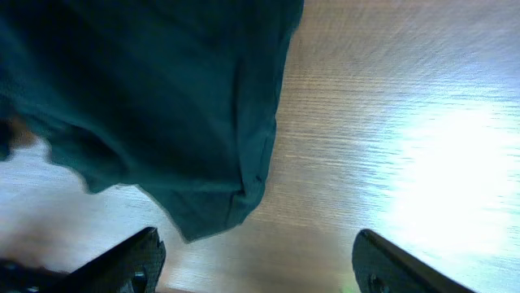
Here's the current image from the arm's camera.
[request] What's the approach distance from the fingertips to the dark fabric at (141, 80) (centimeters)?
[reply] 10.9 cm
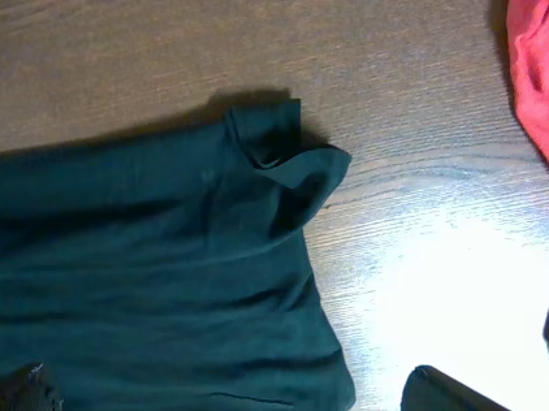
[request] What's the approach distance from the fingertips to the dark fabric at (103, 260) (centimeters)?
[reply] 21.5 cm
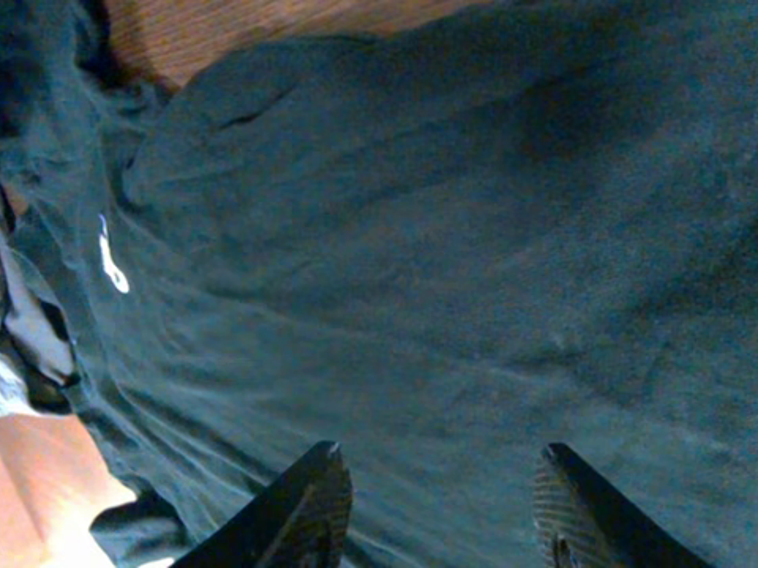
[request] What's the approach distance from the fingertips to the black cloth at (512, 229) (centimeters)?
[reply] 8.4 cm
